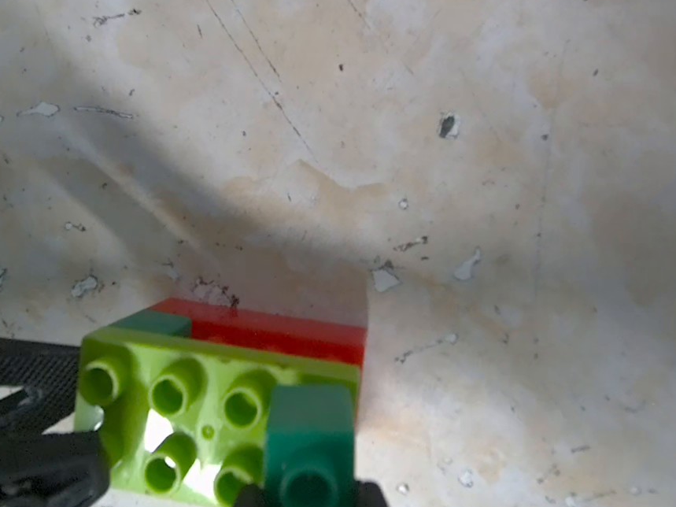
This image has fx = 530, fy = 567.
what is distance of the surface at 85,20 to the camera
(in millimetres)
about 159 mm
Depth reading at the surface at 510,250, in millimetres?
about 156 mm
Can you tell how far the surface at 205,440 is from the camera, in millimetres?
about 114 mm
